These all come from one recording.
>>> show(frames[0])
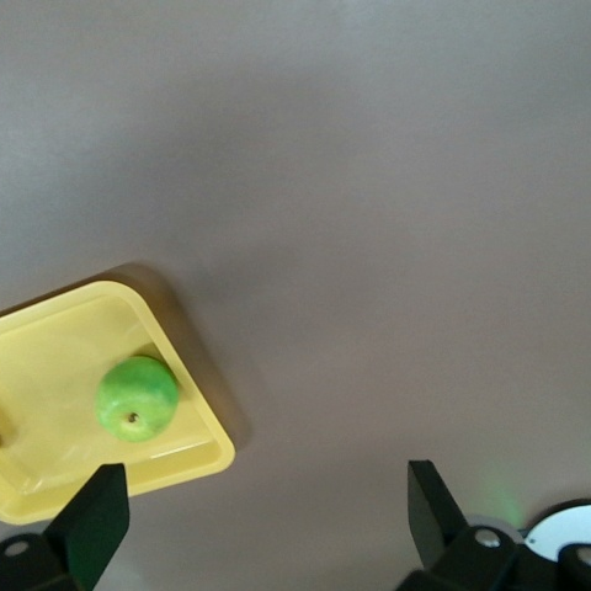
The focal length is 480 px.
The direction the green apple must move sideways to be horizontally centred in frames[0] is right.
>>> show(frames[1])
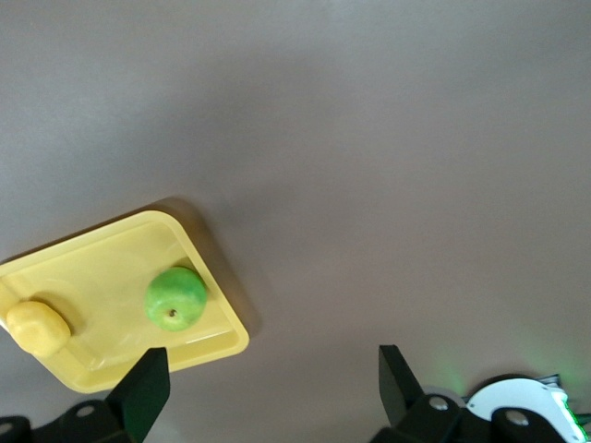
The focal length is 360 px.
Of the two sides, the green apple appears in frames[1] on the left.
